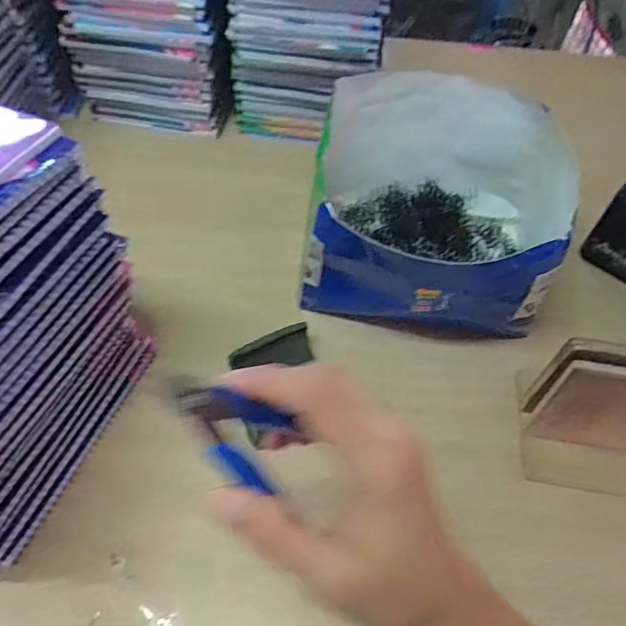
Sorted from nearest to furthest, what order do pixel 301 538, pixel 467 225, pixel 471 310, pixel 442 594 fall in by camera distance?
pixel 301 538
pixel 442 594
pixel 471 310
pixel 467 225

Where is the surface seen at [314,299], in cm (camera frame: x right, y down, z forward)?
(0.1, -1.2, 50.9)

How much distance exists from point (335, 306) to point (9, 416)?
27.3 centimetres

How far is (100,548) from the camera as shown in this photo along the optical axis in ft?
1.274

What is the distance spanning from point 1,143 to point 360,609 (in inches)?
11.29

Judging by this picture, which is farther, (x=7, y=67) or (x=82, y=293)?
(x=7, y=67)

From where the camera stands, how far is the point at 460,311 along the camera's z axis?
454mm

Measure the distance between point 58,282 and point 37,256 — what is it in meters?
0.022

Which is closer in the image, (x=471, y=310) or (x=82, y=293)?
(x=82, y=293)

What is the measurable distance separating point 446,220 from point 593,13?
57.15 inches

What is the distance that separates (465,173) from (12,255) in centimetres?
45.3

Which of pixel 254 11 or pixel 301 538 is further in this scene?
pixel 254 11

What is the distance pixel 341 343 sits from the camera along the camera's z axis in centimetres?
49.7

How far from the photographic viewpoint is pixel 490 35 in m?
1.032

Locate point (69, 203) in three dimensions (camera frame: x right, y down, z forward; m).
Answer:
(-0.144, -0.065, 0.324)

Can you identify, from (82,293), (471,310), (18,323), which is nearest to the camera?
(18,323)

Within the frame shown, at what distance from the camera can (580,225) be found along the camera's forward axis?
584 mm

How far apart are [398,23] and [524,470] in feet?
8.150

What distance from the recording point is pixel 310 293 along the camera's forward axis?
50.4cm

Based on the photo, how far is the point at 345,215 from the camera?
603 mm

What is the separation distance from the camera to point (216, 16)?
0.567 meters

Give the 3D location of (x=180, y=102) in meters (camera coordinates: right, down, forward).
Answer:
(-0.157, -0.249, 0.646)

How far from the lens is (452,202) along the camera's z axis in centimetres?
59.0
